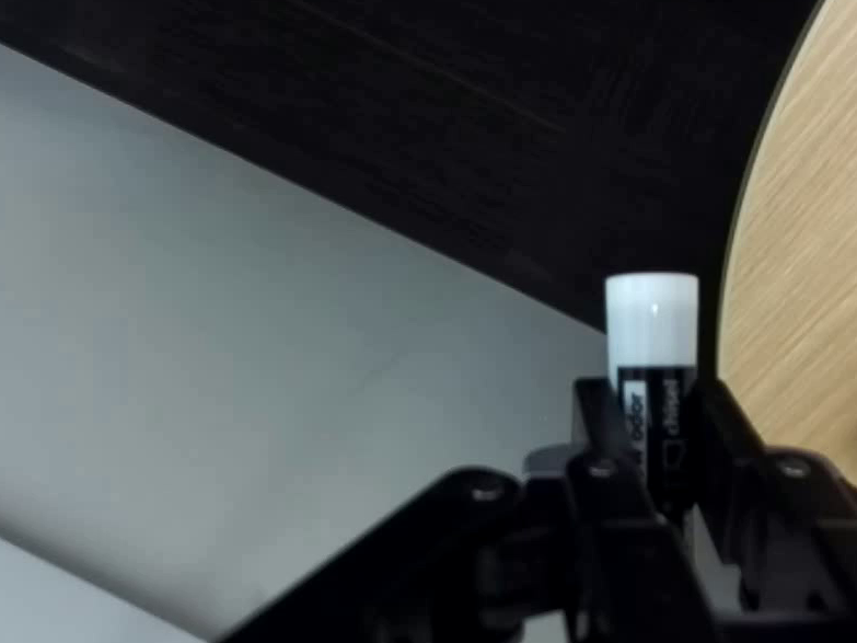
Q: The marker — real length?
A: 4.2 centimeters.
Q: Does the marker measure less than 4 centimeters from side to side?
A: Yes.
